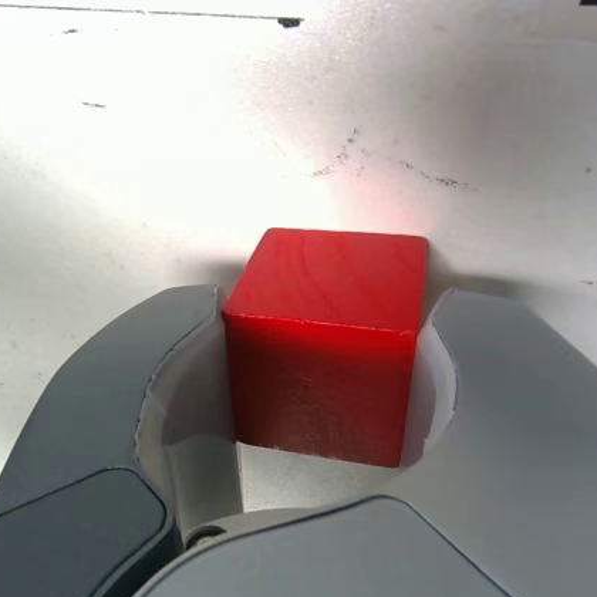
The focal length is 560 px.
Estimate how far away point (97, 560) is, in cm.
6.5
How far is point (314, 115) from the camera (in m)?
0.124
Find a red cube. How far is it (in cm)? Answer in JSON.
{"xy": [321, 313], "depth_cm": 11.0}
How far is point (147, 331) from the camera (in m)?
0.102
